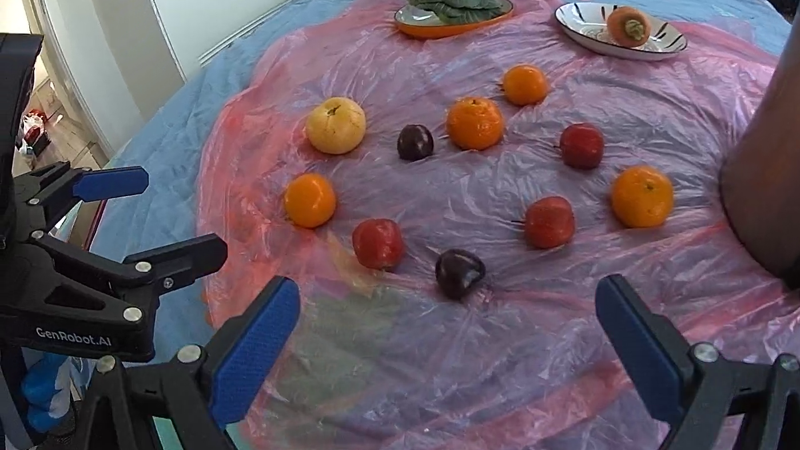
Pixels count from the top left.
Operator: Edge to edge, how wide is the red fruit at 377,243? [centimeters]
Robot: Around 3.2 centimeters, I'd say.
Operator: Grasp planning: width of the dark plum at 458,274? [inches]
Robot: About 1.1 inches, judging by the image.
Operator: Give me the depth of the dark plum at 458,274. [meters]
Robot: 0.193 meters from the camera.
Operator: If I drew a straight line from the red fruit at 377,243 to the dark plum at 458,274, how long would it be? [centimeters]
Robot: Straight line: 5.2 centimeters.
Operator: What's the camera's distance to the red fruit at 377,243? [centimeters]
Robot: I'd say 20.6 centimeters.
